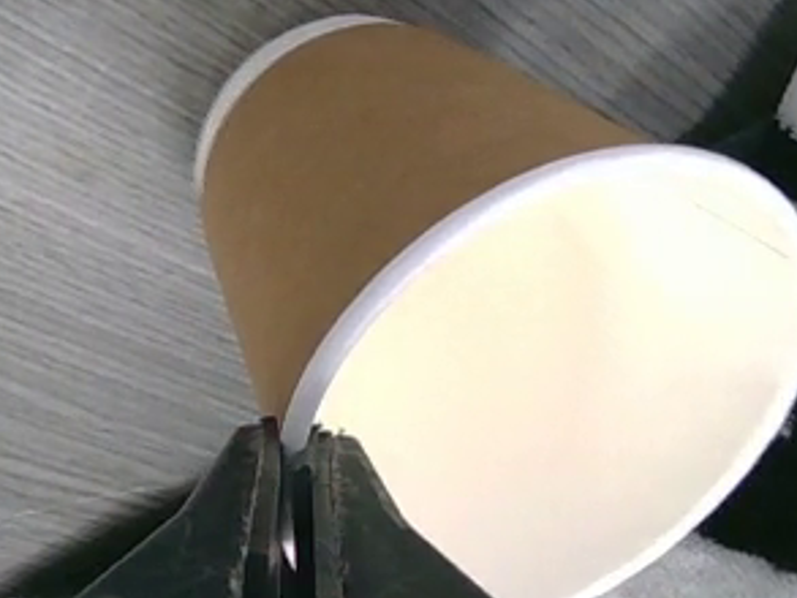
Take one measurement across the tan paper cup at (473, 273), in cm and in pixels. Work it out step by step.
Real size ~ 12.1 cm
Endpoints: (225, 91), (744, 473)
Apparent size = sqrt((744 - 225)**2 + (473 - 91)**2) = 644 px
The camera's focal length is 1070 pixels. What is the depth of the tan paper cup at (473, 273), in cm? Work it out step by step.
Distance from the camera = focal length * real size / apparent size = 1070 * 12.1 / 644 = 20.1 cm
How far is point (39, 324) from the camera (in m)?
0.241
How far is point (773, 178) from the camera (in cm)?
23.6
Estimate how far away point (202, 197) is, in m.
0.222
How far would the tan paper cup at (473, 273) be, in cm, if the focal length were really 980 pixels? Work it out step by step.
Distance from the camera = focal length * real size / apparent size = 980 * 12.1 / 644 = 18.4 cm
